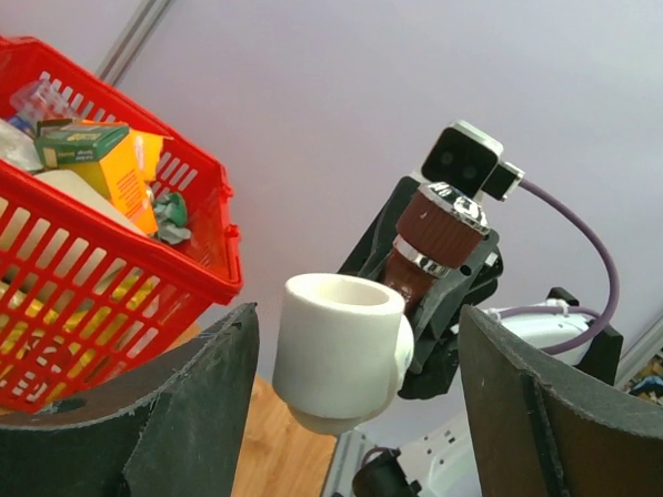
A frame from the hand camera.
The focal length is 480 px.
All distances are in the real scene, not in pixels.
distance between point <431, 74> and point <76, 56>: 58.4 cm
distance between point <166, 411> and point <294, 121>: 80.8 cm
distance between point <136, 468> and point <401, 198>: 23.9 cm
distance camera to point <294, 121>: 84.7 cm
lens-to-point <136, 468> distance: 6.8 cm
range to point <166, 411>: 7.8 cm
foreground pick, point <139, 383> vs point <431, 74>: point <139, 383>
